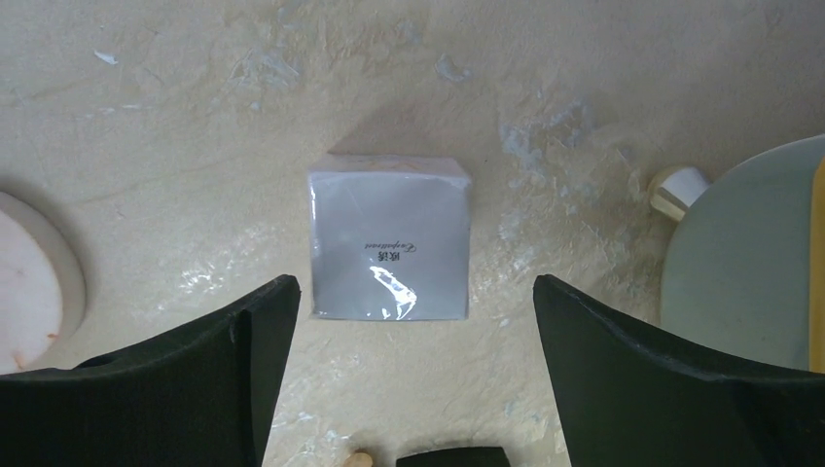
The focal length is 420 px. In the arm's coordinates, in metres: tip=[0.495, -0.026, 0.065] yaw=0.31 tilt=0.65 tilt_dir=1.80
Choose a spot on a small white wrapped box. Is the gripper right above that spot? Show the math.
Small white wrapped box: at (389, 251)
Spot straight below the gripper: (415, 281)
Offset right in the picture ≈ -0.009 m
Offset up in the picture ≈ 0.011 m
Picture right, in the arm's axes = (cos(yaw), sin(yaw)) = (cos(0.31), sin(0.31)) = (0.952, 0.305)
Picture up, in the arm's axes = (-sin(yaw), cos(yaw)) = (-0.305, 0.952)
Move = offset right × picture right + offset up × picture up = -0.009 × (0.952, 0.305) + 0.011 × (-0.305, 0.952) = (-0.012, 0.008) m
New position = tip + move = (0.495, -0.026) + (-0.012, 0.008) = (0.483, -0.018) m
Length of the move = √((-0.012)² + 0.008²) = 0.014 m
Lined up (within 0.02 m)? 0.014 < 0.02, so yes
